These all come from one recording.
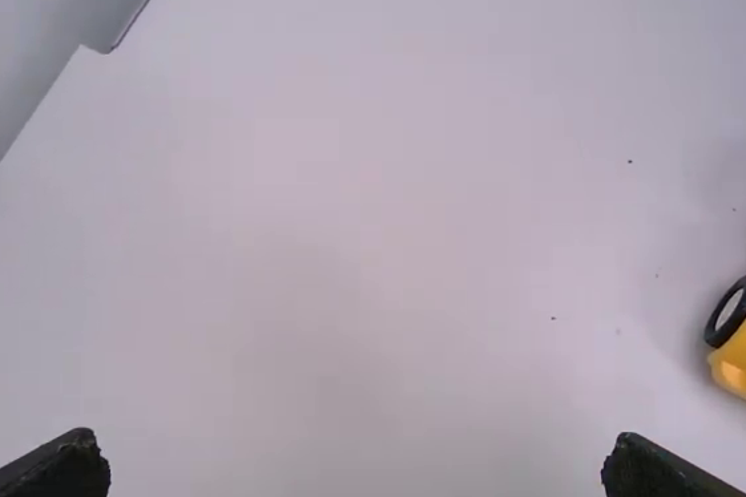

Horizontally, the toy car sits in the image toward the right.
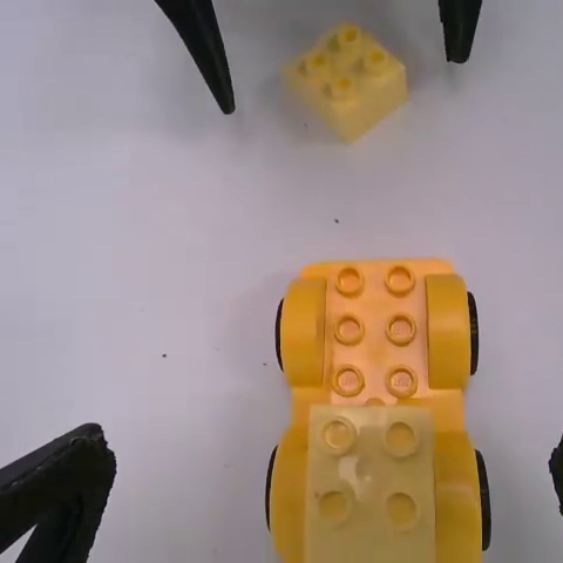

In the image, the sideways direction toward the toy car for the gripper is right.
